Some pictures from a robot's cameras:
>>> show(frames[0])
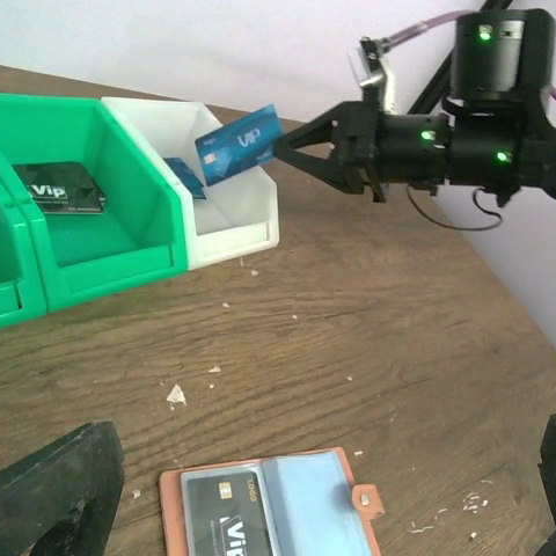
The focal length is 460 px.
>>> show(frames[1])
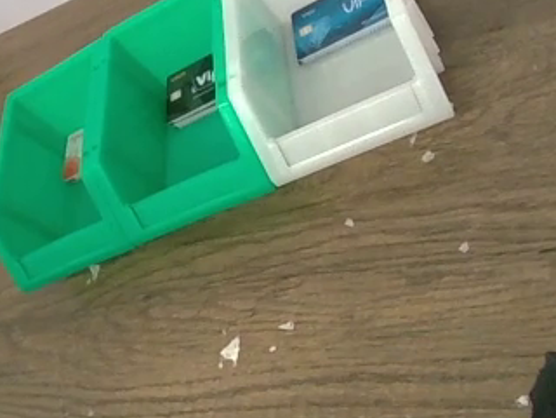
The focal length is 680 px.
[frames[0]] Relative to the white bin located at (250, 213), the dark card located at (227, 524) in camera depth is closer.
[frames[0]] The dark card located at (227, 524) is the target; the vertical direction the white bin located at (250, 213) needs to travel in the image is down.
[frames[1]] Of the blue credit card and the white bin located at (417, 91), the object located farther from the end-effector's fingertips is the blue credit card.
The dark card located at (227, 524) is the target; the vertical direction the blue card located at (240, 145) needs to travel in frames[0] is down.
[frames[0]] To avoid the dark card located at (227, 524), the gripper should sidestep right.
